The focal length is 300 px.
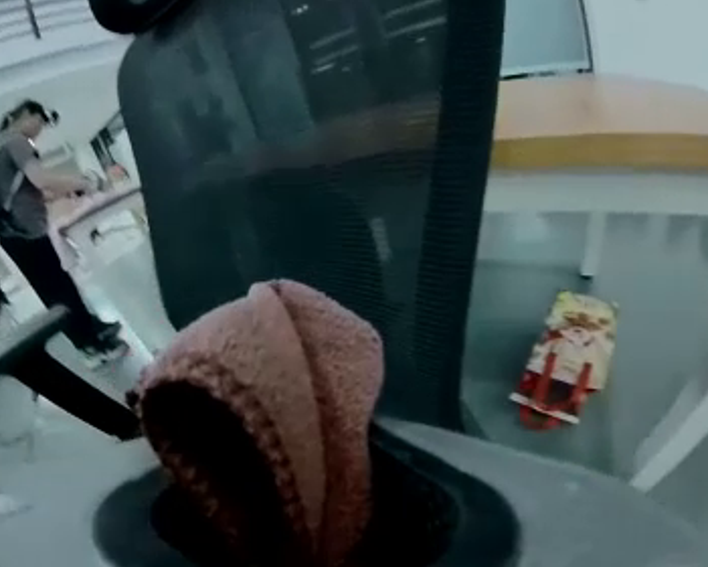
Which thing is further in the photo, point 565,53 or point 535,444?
point 565,53

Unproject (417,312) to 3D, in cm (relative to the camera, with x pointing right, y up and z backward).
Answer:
(4.4, -2.0, -21.3)

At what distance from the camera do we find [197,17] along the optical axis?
208mm

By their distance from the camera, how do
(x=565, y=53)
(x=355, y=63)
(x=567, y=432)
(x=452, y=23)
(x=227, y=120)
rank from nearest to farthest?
(x=452, y=23), (x=355, y=63), (x=227, y=120), (x=567, y=432), (x=565, y=53)

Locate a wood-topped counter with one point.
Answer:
[674, 148]

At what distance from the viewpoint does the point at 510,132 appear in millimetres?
224

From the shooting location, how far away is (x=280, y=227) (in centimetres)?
25.0

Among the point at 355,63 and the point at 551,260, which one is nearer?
the point at 355,63

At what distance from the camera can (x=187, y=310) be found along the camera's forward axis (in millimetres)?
386

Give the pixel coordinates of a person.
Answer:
(29,197)

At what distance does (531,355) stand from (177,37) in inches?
43.54

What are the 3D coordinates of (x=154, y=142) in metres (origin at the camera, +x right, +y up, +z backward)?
(-0.241, 0.173, -0.308)

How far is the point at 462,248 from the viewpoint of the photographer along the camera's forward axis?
18.0cm

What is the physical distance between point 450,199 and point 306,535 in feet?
0.56

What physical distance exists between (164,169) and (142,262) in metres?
2.82

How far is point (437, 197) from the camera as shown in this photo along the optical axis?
0.18 m

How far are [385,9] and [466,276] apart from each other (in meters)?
0.17

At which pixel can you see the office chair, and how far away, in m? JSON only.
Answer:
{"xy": [330, 88], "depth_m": 0.183}

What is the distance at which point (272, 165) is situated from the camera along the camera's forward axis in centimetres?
23.1

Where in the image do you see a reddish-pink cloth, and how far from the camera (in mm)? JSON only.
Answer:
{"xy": [272, 412], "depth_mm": 75}

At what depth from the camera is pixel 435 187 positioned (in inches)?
6.94

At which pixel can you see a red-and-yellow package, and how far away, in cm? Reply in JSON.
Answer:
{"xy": [563, 351], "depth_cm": 72.3}
